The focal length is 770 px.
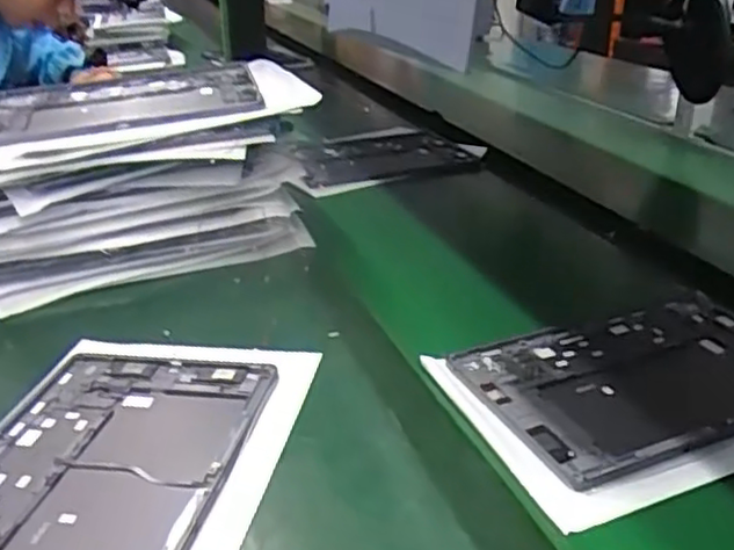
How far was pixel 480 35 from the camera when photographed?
7.266 ft

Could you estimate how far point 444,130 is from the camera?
4.115ft

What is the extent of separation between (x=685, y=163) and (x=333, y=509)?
2.710 feet

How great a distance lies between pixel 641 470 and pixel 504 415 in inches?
3.93

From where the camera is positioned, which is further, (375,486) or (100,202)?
(100,202)

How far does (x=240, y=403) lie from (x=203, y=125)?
29.2 cm

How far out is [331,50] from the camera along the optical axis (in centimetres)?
247.5

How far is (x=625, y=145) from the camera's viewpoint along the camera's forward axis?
1119 millimetres

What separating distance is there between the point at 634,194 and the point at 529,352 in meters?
0.598

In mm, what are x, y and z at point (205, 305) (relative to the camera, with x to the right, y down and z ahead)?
(-154, 29, 750)

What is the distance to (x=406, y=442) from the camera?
0.505 metres

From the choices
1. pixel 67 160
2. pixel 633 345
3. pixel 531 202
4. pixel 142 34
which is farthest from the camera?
pixel 142 34

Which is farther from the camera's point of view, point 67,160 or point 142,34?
point 142,34

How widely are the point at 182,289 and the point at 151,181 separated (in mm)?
107

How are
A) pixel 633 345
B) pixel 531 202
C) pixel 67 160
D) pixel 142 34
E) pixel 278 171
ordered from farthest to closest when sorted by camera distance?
pixel 142 34
pixel 531 202
pixel 278 171
pixel 67 160
pixel 633 345

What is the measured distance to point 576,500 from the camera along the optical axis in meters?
0.455

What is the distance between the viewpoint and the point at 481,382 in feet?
1.882

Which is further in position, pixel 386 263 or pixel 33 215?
pixel 386 263

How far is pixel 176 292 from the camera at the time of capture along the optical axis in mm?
755

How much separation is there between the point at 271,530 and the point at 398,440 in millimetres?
108

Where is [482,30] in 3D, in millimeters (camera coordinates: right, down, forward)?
(333, -700, 2207)

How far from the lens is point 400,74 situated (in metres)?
1.907

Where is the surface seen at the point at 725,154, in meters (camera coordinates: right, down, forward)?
(0.524, -0.175, 1.109)
